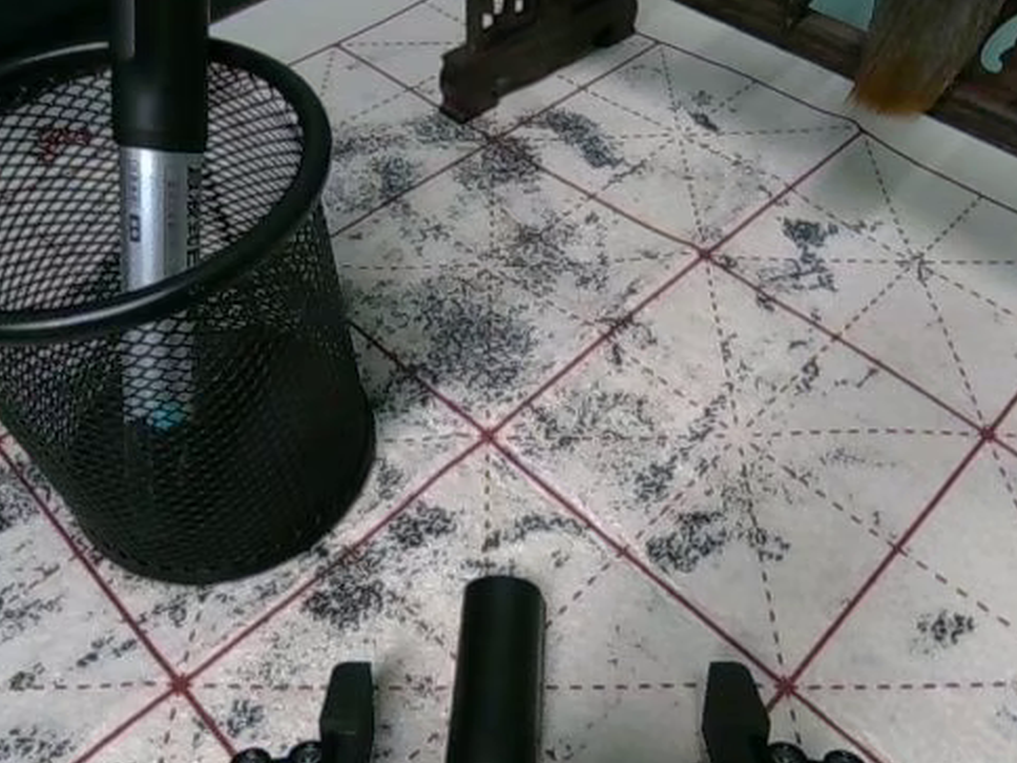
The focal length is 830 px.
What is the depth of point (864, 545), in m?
0.210
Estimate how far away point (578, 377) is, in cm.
24.3
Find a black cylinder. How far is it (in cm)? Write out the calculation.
Pixel: (499, 667)
Opposite edges: (457, 680), (541, 687)
Span in pixels = √((541 − 457)² + (687 − 680)²) = 84 px
Actual span ≈ 1.8 cm
Distance = focal length × actual span / span in pixels = 830 × 1.8 / 84 = 17.8 cm
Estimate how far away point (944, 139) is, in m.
0.310
